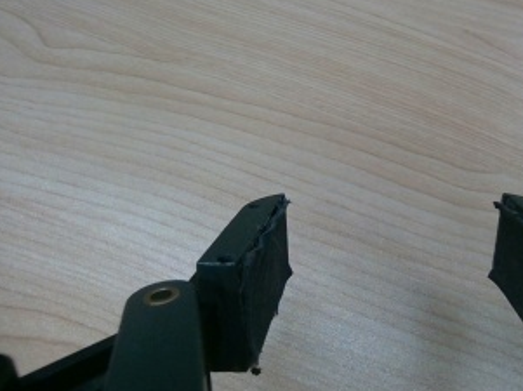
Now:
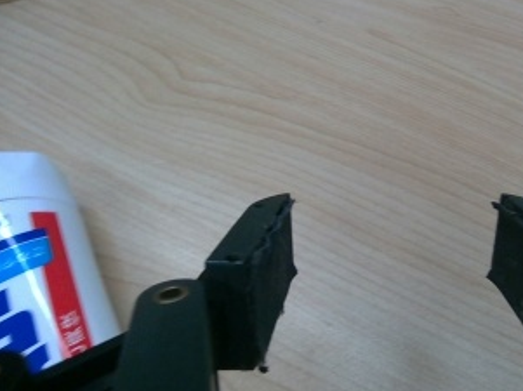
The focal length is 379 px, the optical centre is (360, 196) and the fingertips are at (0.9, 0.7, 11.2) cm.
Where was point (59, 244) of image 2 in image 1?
out of view
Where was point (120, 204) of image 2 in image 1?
out of view
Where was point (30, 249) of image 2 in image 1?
out of view
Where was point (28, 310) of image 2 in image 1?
out of view
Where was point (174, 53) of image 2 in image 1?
[35, 16]
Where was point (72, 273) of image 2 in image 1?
out of view
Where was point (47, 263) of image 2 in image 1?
out of view
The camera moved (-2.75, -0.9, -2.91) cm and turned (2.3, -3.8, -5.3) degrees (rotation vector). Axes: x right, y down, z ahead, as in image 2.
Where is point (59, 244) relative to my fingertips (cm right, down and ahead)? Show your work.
Same point in image 1: out of view, so can't triangulate
Depth ≈ 13.1 cm
Right of the camera = (x − centre x) × depth ÷ focal length = (59 − 360) × 13.1 ÷ 379 = -10.4 cm
Down from the camera = (y − centre y) × depth ÷ focal length = (244 − 196) × 13.1 ÷ 379 = 1.7 cm
Offset = (right, down, depth) − fingertips = (-10.4, 1.7, 13.1) − (0.9, 0.7, 11.2) = (-11.3, 1.0, 1.9) cm
Would the fingertips close on that exact spot? no
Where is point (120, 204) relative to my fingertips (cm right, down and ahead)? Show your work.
Same point in image 1: out of view, so can't triangulate
Depth ≈ 17.4 cm
Right of the camera = (x − centre x) × depth ÷ focal length = (120 − 360) × 17.4 ÷ 379 = -11.0 cm
Down from the camera = (y − centre y) × depth ÷ focal length = (204 − 196) × 17.4 ÷ 379 = 0.4 cm
Offset = (right, down, depth) − fingertips = (-11.0, 0.4, 17.4) − (0.9, 0.7, 11.2) = (-11.9, -0.3, 6.2) cm
Would the fingertips close on that exact spot? no
